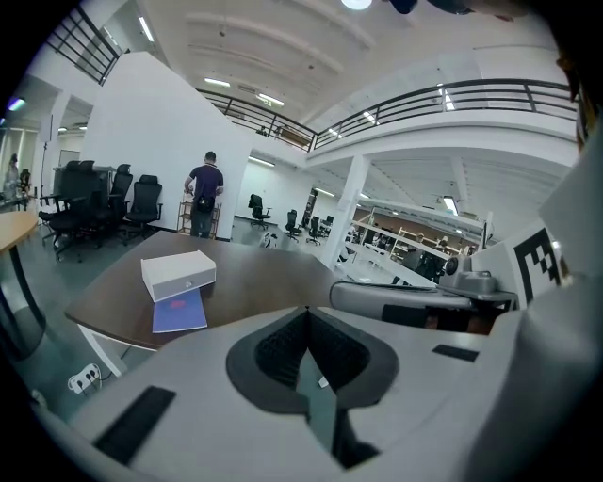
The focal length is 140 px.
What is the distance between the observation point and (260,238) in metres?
3.99

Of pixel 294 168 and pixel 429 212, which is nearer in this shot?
pixel 429 212

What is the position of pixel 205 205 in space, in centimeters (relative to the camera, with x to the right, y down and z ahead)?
(-141.2, -47.3, 178.9)

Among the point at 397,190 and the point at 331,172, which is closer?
the point at 397,190

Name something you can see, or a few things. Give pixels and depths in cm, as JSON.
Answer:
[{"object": "box", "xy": [177, 274], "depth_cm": 37.7}]

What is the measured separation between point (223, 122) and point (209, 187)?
1460 mm

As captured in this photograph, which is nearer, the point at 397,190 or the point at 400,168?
the point at 400,168

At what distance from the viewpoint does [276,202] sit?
5697mm

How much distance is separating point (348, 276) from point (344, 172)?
3506 millimetres

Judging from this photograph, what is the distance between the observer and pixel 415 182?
3.00 meters

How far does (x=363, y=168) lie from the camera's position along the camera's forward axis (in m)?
2.44

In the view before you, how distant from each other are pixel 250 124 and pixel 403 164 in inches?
178.52

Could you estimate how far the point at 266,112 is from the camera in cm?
371.6

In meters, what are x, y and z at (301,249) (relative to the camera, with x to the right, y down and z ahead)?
(-0.084, 0.358, 4.717)

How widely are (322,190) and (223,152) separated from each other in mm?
5043

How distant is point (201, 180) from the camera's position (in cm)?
173.7

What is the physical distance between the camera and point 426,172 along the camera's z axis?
232.8cm

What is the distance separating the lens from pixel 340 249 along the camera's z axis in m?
2.77
